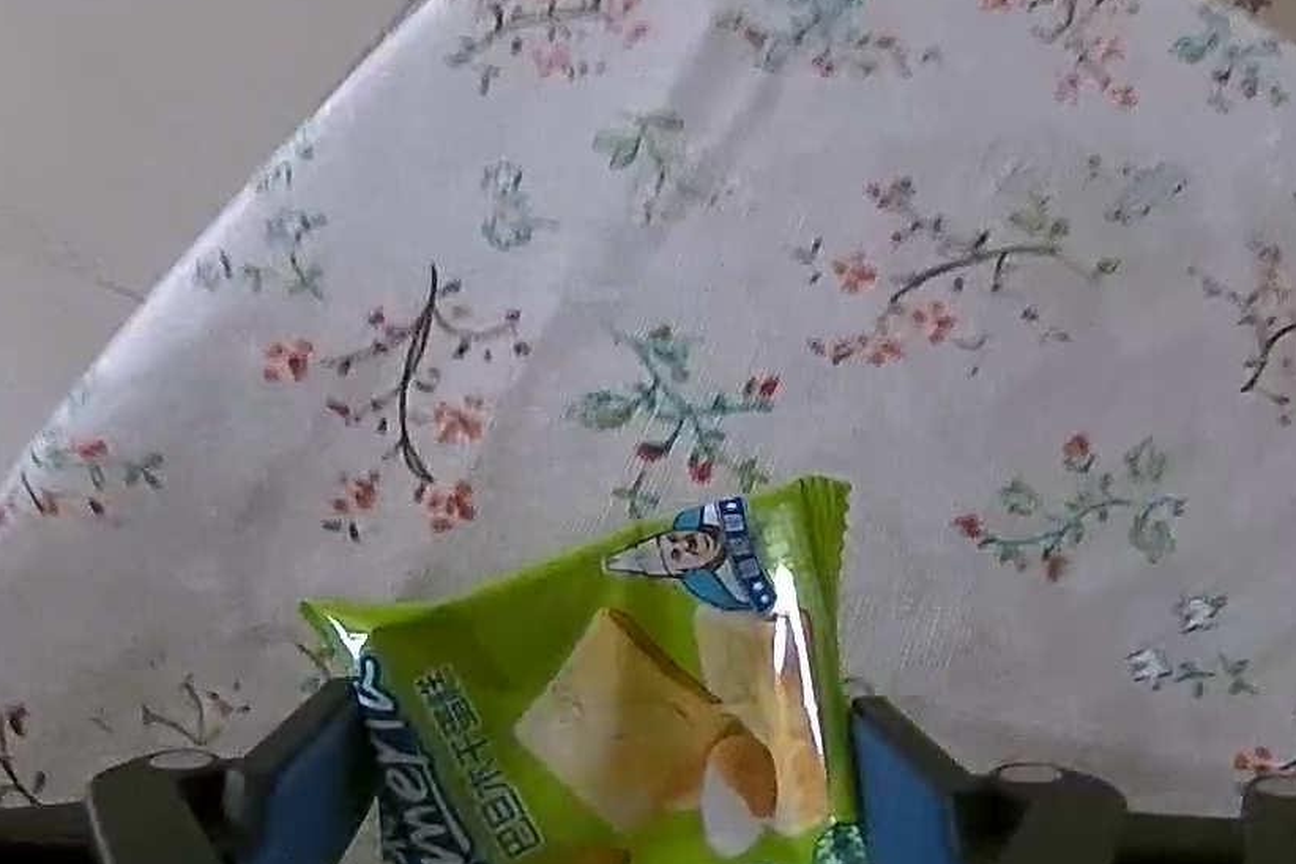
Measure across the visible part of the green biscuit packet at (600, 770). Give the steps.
Real span ≈ 5.6 cm
Opposite edges: (380, 824), (846, 712)
Span in pixels = sqrt((846 - 380)^2 + (824 - 712)^2) = 479 px
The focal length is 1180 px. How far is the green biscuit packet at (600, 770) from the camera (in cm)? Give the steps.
Depth = focal length * real span / span in pixels = 1180 * 5.6 / 479 = 13.8 cm
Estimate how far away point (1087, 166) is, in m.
0.262
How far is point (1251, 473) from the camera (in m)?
0.220
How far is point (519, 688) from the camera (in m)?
0.137
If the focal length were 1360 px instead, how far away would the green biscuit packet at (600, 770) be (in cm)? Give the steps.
Depth = focal length * real span / span in pixels = 1360 * 5.6 / 479 = 15.9 cm
